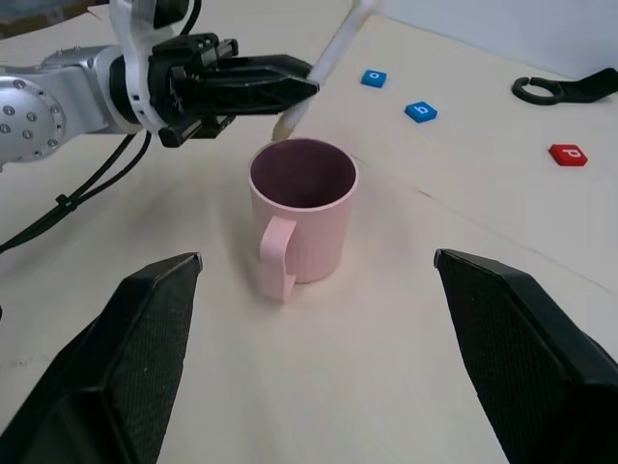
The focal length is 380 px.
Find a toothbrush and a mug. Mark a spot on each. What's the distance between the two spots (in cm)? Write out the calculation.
Toothbrush: at (324, 68), depth: about 22.3 cm
Mug: at (303, 181), depth: about 30.4 cm
Offset across the image: about 5.7 cm
Depth offset = 30.4 - 22.3 = 8.1 cm
Straight-line distance = sqrt(offset across the image^2 + depth offset^2) = sqrt(5.7^2 + 8.1^2) = 9.9 cm
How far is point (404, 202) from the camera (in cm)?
38.6
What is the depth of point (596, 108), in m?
0.506
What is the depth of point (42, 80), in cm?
22.8
